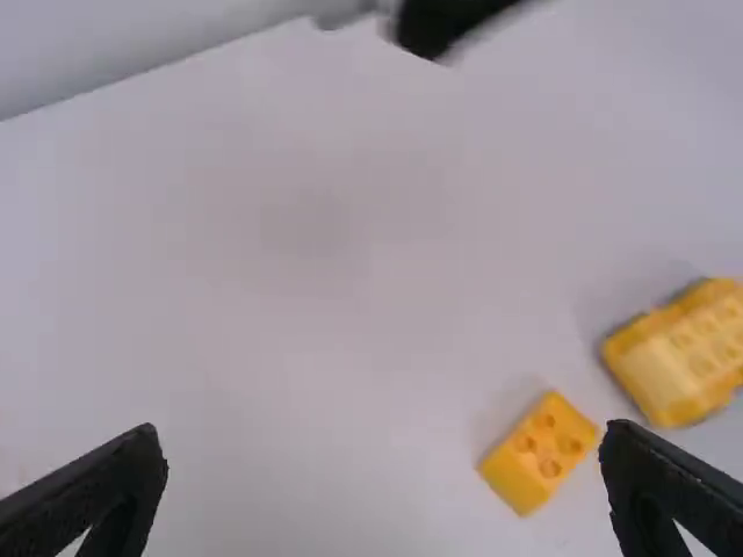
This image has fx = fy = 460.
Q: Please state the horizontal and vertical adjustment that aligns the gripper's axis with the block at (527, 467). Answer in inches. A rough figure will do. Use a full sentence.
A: The alignment correction needed for the block at (527, 467) in the tool frame is 3 in to the right and 4 in down.
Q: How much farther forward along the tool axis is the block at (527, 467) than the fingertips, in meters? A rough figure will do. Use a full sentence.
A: Counting only the direction the gripper points, the block at (527, 467) is ahead of the jaw tips by 0.09 m.
